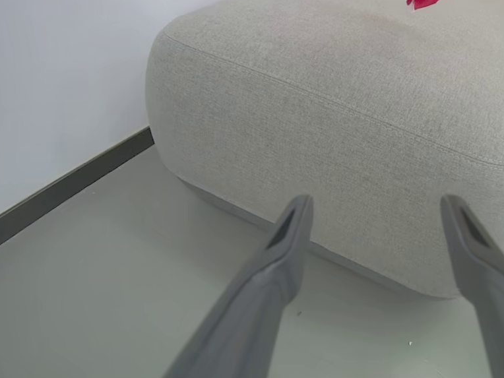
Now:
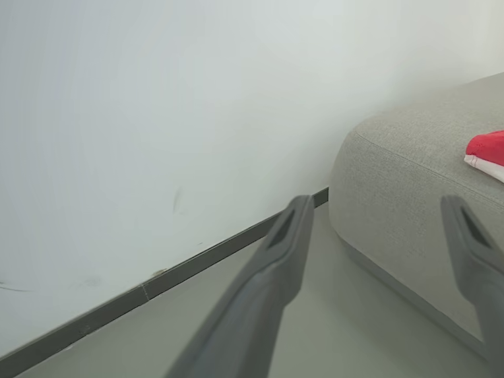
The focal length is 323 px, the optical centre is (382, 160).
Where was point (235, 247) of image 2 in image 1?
[35, 211]
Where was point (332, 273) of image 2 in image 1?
[180, 219]
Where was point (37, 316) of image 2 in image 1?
out of view
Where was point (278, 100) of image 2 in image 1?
out of view
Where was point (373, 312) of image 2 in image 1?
[235, 252]
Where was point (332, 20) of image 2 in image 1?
out of view
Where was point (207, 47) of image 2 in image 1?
out of view
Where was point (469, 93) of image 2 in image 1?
out of view
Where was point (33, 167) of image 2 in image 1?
out of view
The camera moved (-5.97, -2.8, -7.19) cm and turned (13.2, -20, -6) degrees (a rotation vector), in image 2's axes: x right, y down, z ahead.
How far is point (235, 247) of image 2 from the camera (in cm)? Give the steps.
In image 1: (35, 211)
Lens distortion: too large to triangulate
Estimated depth ≈ 72.9 cm
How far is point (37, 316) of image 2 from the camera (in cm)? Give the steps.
In image 1: out of view, so can't triangulate
Estimated depth ≈ 47.0 cm
